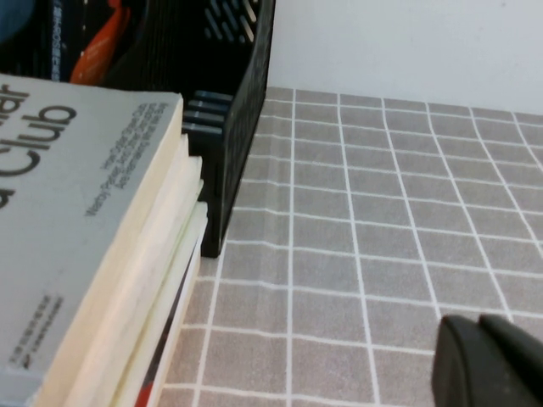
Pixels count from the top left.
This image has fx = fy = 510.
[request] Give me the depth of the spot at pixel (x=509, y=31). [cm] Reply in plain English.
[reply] Estimated at 52.9 cm.
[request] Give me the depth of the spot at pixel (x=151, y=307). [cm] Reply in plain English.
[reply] Estimated at 23.1 cm.
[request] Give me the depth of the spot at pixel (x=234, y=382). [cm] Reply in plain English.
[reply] Estimated at 28.3 cm.
